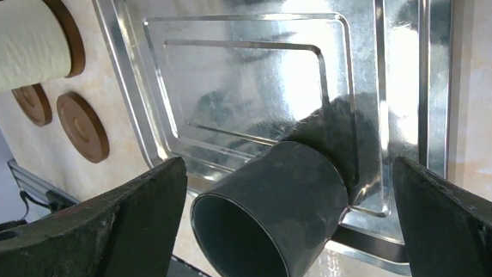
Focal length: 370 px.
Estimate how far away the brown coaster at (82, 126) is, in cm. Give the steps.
Real span ~ 10.4 cm
Opposite edges: (63, 95), (102, 159)
Apparent span = sqrt((102 - 63)**2 + (159 - 95)**2) = 75 px
Distance from the camera = focal length * real span / apparent span = 370 * 10.4 / 75 = 51.3 cm
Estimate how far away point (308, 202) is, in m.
0.254
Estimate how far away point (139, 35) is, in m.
0.368
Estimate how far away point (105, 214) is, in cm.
8.6
